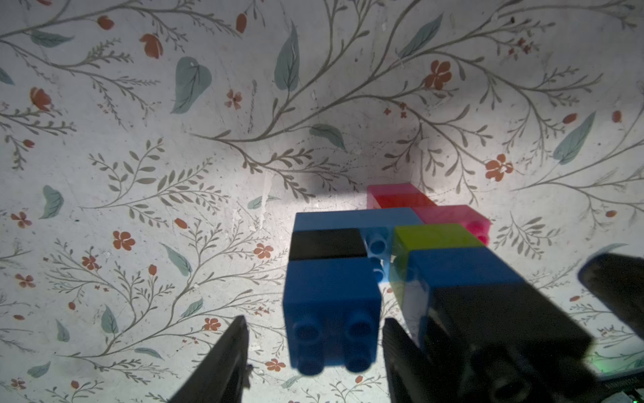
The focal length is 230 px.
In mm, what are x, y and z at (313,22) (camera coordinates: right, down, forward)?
(-5, -94, 126)

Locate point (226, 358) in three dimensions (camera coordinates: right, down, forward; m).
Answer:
(-0.030, 0.045, 0.070)

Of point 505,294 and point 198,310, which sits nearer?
point 505,294

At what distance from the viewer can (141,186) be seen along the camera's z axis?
0.155 metres

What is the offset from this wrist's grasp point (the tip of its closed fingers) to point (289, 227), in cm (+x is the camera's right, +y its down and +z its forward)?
(-2.5, -3.2, 7.5)

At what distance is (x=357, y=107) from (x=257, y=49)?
6.6cm

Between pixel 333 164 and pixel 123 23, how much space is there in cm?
13.9

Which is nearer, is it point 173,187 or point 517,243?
point 173,187

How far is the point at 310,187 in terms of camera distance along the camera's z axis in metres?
0.160

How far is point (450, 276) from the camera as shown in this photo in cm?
7.4

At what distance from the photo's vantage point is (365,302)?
0.225 ft

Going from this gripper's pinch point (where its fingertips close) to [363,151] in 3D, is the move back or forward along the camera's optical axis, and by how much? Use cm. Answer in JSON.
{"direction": "forward", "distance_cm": 5.7}

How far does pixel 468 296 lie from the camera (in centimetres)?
6.7

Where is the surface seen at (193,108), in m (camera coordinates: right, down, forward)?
(-0.080, -0.054, 0.140)

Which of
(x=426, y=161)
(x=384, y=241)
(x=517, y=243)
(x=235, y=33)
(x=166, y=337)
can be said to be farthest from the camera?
(x=166, y=337)

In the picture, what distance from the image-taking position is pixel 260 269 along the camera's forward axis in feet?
0.598

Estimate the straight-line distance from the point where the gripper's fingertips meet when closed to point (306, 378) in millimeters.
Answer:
180

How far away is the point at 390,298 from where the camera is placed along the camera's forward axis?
196 millimetres

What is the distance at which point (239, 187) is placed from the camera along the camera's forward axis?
15.8 cm

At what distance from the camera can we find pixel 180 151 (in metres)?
0.148

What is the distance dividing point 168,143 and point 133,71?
1.58 inches

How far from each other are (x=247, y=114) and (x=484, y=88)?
0.149m

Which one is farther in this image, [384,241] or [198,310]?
[198,310]

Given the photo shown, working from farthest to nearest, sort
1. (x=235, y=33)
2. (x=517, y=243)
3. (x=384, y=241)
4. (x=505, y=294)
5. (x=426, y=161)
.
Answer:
(x=517, y=243) → (x=426, y=161) → (x=235, y=33) → (x=384, y=241) → (x=505, y=294)

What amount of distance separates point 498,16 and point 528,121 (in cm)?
6.4

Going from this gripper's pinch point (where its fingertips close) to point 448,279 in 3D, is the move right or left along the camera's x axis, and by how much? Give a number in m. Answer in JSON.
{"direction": "right", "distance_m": 0.041}
